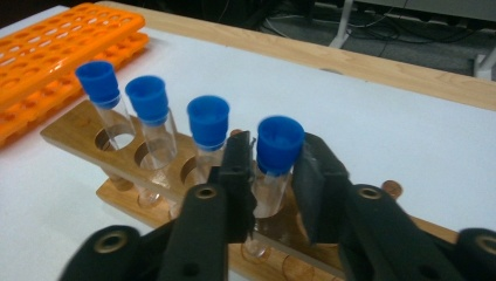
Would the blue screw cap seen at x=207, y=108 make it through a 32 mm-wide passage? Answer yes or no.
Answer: Yes
